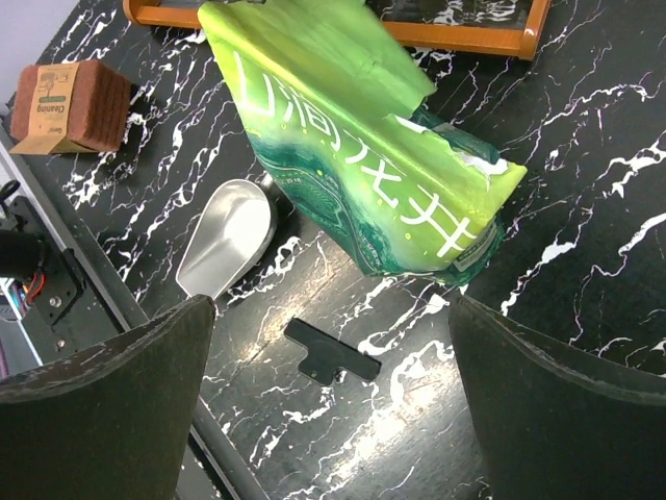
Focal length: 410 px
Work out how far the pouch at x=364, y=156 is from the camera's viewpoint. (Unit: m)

0.224 m

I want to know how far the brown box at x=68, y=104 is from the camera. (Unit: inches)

19.6 in

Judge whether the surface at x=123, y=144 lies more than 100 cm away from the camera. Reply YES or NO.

NO

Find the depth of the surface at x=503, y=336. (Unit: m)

0.102 m

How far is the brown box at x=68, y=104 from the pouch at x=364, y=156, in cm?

46.2 cm

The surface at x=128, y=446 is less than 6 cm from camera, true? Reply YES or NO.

NO

